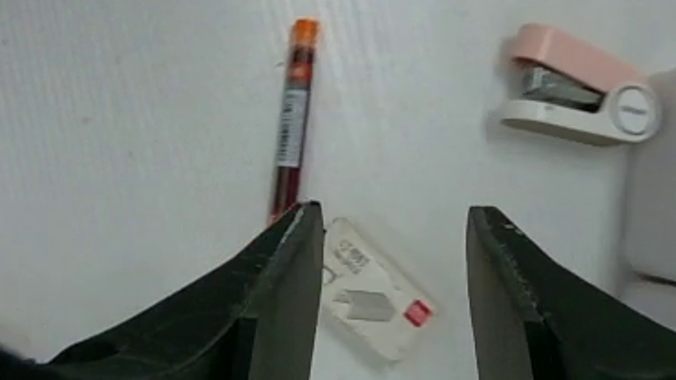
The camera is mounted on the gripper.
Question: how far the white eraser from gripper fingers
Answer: 13.1 cm

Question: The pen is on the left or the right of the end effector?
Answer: left

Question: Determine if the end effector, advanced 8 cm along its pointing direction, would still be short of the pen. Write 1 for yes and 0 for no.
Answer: 1

